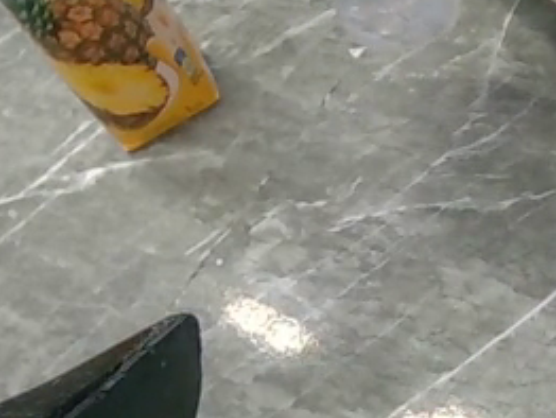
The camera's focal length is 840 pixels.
- Find the distance between the desk at (433, 259) and the camera. A rough figure will do.
- 44 centimeters.
- What's the camera's distance to pixel (289, 162)? A rough figure will do.
- 51 centimeters.
- What's the straight distance from the desk at (433, 259) over to pixel (385, 128)? A rough figure will do.
- 9 centimeters.
- Pixel (385, 128): more than 40 centimeters from the lens or not?
- Yep.
- Is pixel (499, 98) nearer to the point the photo was taken from than pixel (51, 124)?
- Yep.
- does pixel (544, 329) sit further than 70 centimeters away from the lens
- Nope.
- distance camera pixel (531, 187)
A rough figure will do.
- 44 centimeters.
- Need depth of pixel (1, 302) from the camera. A rough figure will do.
- 54 centimeters.
